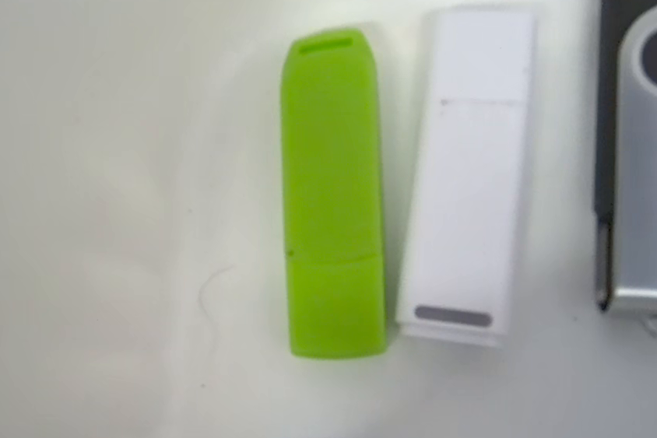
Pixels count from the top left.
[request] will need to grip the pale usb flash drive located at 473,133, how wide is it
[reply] About 1.9 cm across.
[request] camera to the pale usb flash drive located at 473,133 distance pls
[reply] Maybe 9.9 cm.
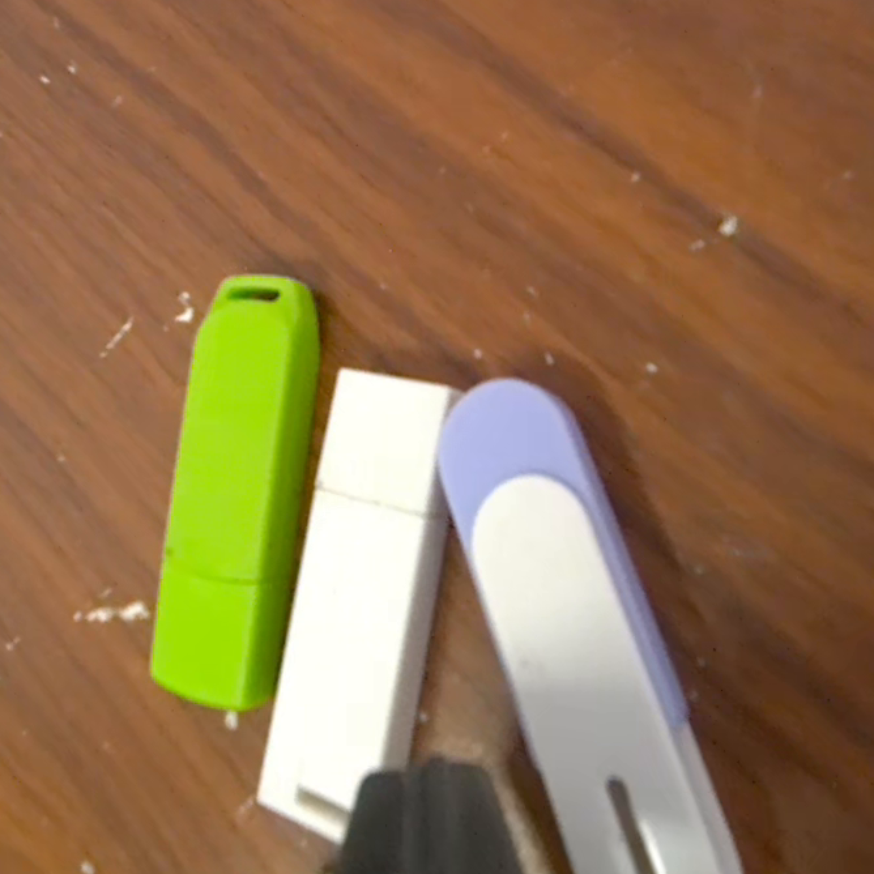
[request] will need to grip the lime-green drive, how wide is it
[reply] About 2.0 cm across.
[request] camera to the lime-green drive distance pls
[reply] Maybe 12.7 cm.
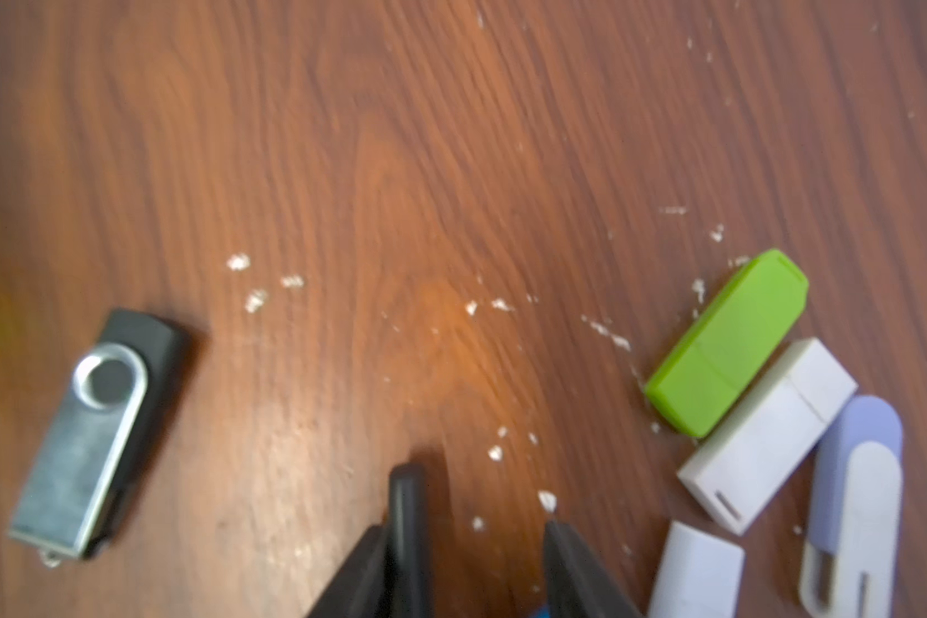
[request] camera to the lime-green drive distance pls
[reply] Maybe 10.5 cm.
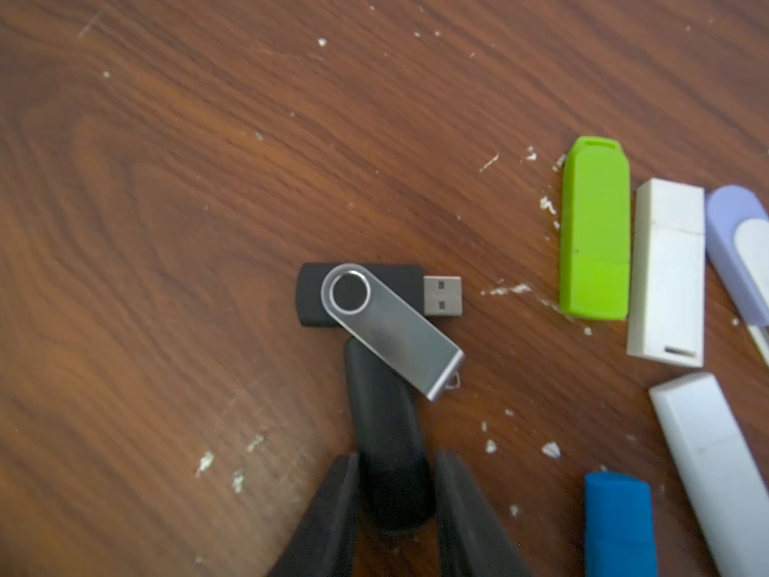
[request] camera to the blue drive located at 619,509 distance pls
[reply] Maybe 9.0 cm.
